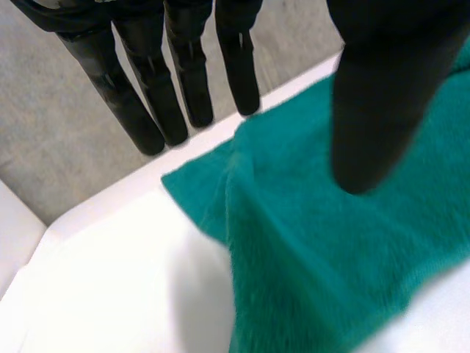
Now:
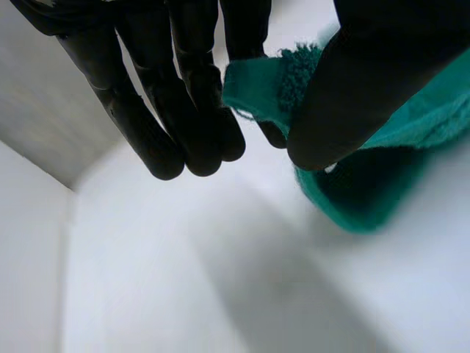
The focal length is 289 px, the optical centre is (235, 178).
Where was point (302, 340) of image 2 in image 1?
out of view
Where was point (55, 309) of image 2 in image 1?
out of view
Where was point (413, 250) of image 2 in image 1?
out of view
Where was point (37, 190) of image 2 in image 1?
[2, 221]
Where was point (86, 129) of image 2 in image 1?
[80, 161]
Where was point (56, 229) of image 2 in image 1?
[6, 273]
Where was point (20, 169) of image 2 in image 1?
out of view
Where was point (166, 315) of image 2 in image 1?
out of view
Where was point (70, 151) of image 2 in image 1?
[57, 182]
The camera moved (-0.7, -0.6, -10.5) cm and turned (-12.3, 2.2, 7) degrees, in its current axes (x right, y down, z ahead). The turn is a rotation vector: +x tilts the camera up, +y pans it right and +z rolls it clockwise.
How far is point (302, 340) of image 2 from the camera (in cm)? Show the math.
In image 1: out of view, so can't triangulate
Depth ≈ 22.0 cm
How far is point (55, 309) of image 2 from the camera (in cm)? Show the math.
In image 1: out of view, so can't triangulate
Depth ≈ 42.0 cm
